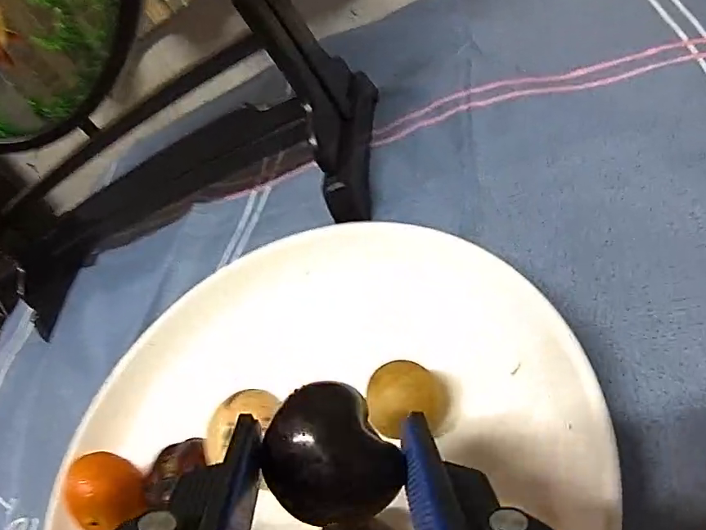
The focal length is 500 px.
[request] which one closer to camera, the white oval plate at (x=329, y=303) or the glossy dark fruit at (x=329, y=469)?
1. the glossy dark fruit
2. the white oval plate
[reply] 1
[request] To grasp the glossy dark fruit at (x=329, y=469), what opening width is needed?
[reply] 3 centimetres.
